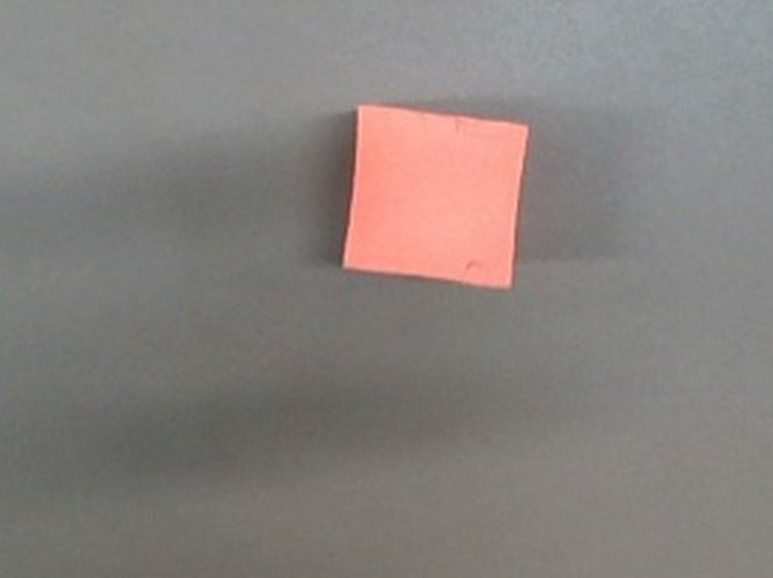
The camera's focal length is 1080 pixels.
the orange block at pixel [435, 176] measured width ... 0.061m.
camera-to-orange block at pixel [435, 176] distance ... 0.403m.
